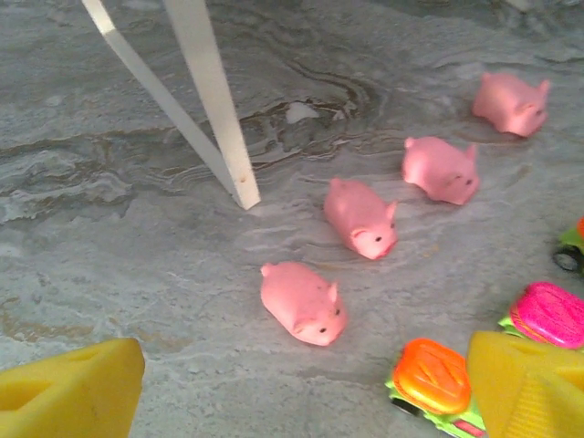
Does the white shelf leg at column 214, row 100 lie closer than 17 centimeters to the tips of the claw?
Yes.
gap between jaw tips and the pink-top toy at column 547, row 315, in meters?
0.130 meters.
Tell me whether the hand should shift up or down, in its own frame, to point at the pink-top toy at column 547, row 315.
Down.
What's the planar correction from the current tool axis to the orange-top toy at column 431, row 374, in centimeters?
Right 5.4 centimeters and down 4.9 centimeters.
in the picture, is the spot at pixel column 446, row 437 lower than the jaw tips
Yes.
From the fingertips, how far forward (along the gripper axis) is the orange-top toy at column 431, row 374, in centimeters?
3.6 centimeters.
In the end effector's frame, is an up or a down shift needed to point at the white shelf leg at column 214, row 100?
Up.
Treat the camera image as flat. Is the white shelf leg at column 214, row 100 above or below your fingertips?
Above.
